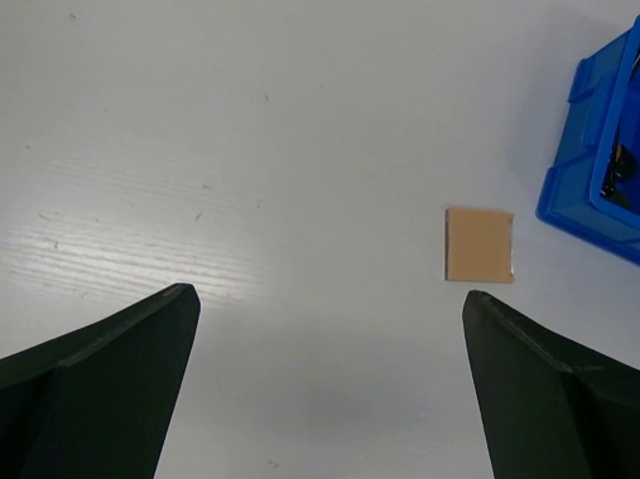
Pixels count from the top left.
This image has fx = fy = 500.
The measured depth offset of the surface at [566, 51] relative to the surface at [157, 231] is 0.104 m.
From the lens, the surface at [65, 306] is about 0.386 m away.
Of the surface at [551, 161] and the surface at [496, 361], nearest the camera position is the surface at [496, 361].
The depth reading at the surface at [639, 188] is 0.471 m.
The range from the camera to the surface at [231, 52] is 0.438 m.
